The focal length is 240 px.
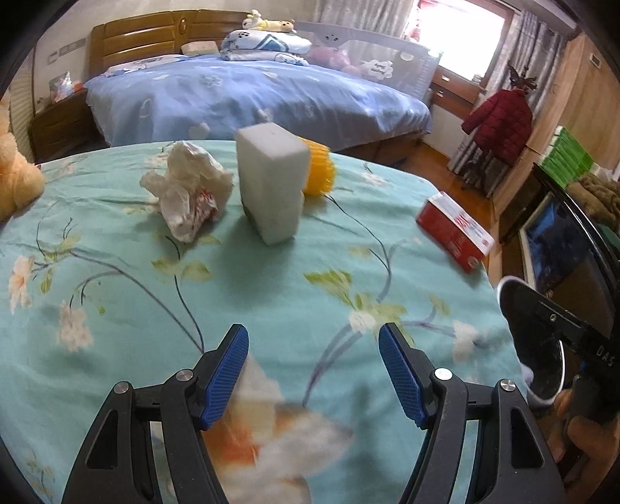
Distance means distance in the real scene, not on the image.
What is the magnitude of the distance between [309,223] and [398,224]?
0.095m

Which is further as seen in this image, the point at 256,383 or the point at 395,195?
the point at 395,195

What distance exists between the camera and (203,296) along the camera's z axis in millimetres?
142

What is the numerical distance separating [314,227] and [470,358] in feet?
0.562

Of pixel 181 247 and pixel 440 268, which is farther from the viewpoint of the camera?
pixel 440 268

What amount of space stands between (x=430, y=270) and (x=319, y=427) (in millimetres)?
163

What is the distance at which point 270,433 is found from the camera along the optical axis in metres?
0.101

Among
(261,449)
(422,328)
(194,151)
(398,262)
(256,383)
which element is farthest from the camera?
(398,262)

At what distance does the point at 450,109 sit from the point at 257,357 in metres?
2.617

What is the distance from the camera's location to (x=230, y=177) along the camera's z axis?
0.575 feet

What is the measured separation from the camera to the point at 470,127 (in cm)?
134.8

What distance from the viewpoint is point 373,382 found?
5.11 inches

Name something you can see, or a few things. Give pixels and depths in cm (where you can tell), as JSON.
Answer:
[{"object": "yellow net ball", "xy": [320, 171]}, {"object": "crumpled white wrapper", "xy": [186, 190], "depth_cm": 15.2}, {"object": "red coat", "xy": [500, 124]}, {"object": "teal floral bedcover", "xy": [271, 310], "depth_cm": 14.7}, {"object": "larger blue bed", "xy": [252, 97], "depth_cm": 36.9}, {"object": "upright white foam block", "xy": [271, 186], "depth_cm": 13.2}]

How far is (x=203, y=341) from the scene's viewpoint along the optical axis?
0.409 feet

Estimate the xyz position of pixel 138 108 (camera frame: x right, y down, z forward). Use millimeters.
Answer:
(-307, -280, 269)

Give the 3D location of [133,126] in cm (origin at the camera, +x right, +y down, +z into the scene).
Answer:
(-31.1, -24.3, 27.6)

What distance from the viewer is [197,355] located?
11.8 cm

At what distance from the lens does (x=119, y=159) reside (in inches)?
8.46
